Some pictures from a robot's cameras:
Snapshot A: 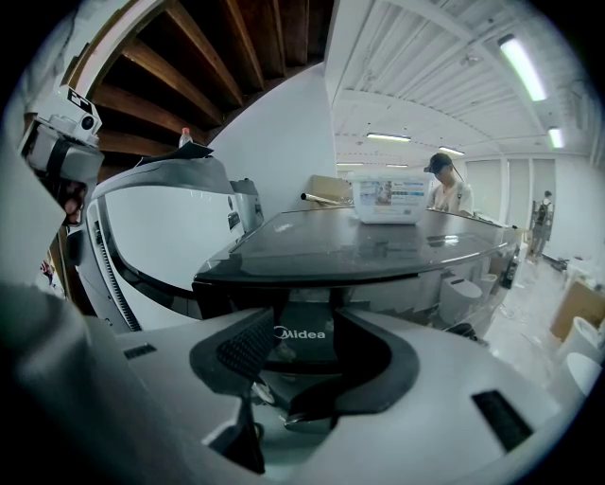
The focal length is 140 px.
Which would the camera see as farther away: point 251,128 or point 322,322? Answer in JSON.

{"result": "point 251,128"}

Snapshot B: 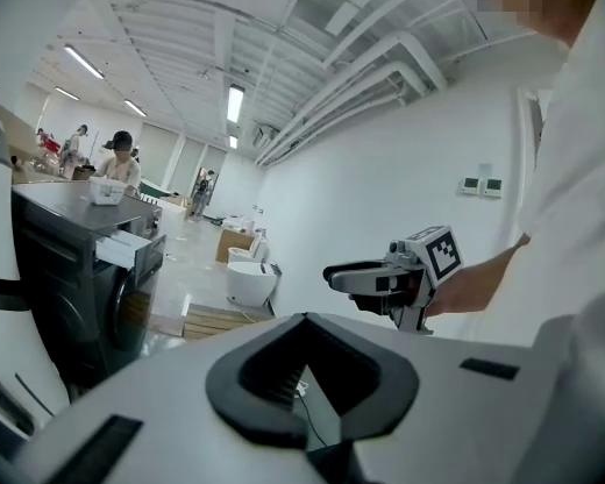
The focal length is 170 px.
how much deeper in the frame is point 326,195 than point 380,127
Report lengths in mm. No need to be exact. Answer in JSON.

{"result_mm": 569}

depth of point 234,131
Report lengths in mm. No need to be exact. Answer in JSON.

{"result_mm": 3628}

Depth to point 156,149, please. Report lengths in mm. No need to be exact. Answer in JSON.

{"result_mm": 3684}

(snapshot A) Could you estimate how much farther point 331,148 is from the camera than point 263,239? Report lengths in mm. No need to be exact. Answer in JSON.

{"result_mm": 1152}

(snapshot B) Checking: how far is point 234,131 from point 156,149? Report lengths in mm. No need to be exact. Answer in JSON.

{"result_mm": 2503}

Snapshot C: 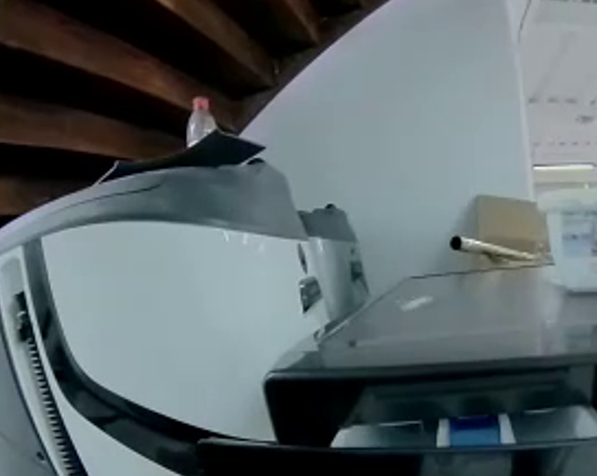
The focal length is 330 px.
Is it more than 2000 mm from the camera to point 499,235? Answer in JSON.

{"result": false}

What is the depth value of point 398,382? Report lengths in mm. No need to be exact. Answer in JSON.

{"result_mm": 150}

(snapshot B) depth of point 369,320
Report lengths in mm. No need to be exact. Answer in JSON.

{"result_mm": 1029}

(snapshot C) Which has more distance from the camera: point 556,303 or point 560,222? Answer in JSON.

{"result": "point 560,222"}

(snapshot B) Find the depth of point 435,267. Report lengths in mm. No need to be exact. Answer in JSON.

{"result_mm": 201}

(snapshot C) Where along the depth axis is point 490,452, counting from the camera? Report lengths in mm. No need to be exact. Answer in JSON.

{"result_mm": 72}

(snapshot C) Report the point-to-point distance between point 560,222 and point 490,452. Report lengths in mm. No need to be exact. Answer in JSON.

{"result_mm": 265}

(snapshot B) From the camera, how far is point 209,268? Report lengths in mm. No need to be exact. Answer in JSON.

{"result_mm": 2724}

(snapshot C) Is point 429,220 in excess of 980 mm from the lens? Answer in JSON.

{"result": true}

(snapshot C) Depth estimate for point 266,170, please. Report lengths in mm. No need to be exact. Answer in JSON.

{"result_mm": 617}

